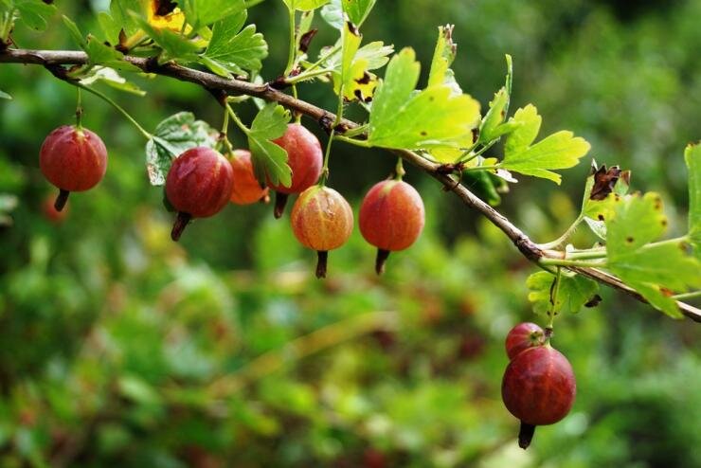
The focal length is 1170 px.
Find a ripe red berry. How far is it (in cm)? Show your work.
Pixel: (538, 388)
Edge pixels: (524, 447), (548, 344)
Apparent size = sqrt((548 - 524)^2 + (447 - 344)^2) = 106 px
True size: about 2.4 cm
Distance = focal length * true size / apparent size = 1170 * 2.4 / 106 = 26.5 cm
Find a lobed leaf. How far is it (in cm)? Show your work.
Pixel: (419, 111)
Edge pixels: (375, 94), (471, 131)
Apparent size = sqrt((471 - 375)^2 + (131 - 94)^2) = 103 px
True size: about 2.2 cm
Distance = focal length * true size / apparent size = 1170 * 2.2 / 103 = 25.0 cm
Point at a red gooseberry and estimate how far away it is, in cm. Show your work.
Pixel: (198, 186)
Edge pixels: (172, 239), (215, 151)
Apparent size = sqrt((215 - 172)^2 + (239 - 151)^2) = 98 px
True size: about 2.2 cm
Distance = focal length * true size / apparent size = 1170 * 2.2 / 98 = 26.3 cm
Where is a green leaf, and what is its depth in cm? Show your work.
Pixel: (648, 257)
Edge pixels: (620, 204), (681, 315)
Apparent size = sqrt((681 - 620)^2 + (315 - 204)^2) = 127 px
True size: about 2.6 cm
Distance = focal length * true size / apparent size = 1170 * 2.6 / 127 = 24.0 cm
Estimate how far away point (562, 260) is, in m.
0.261
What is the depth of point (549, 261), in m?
0.260
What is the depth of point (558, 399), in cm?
26.3
